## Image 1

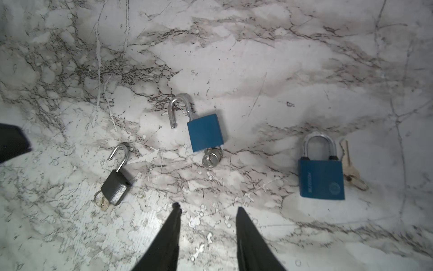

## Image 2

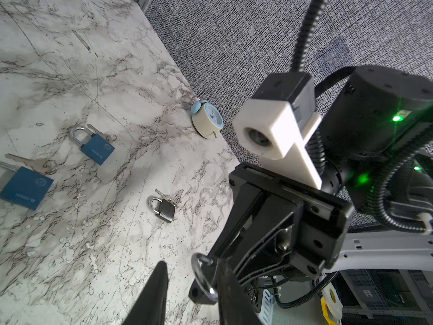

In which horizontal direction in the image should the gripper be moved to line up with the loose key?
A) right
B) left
B
